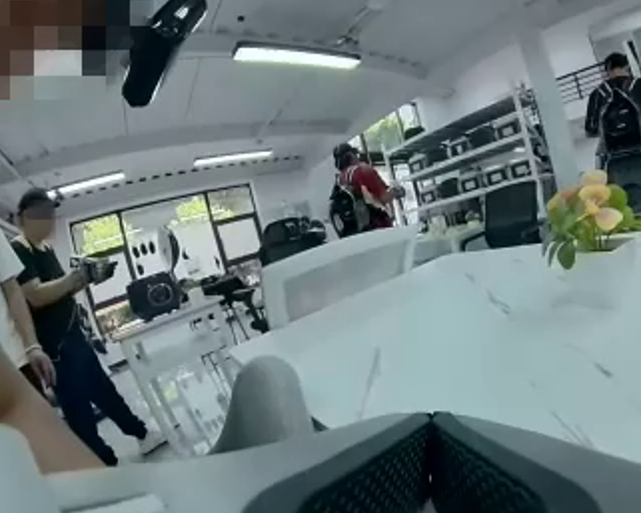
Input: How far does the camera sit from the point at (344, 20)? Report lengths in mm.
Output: 2528
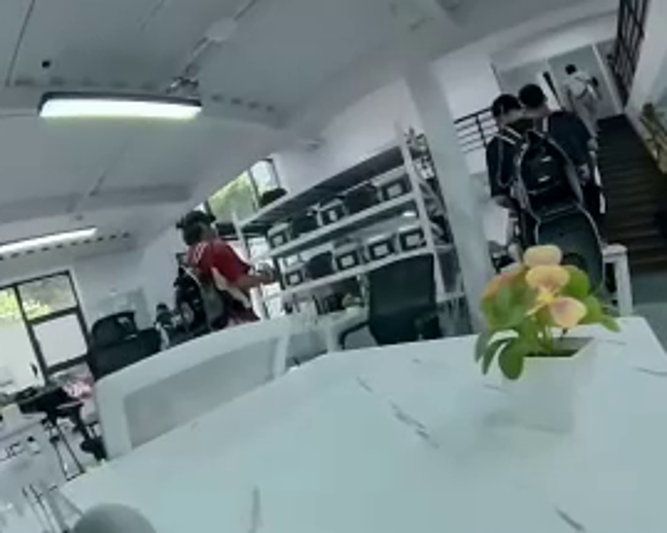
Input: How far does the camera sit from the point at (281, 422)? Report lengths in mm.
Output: 490
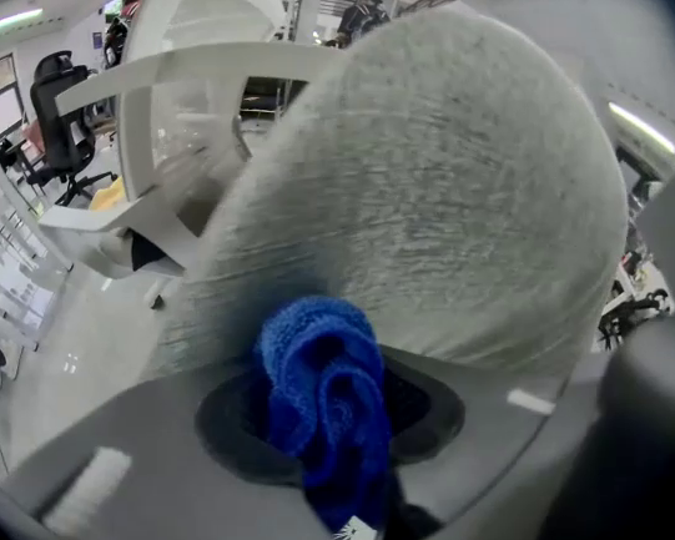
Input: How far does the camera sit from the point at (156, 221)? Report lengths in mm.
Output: 224
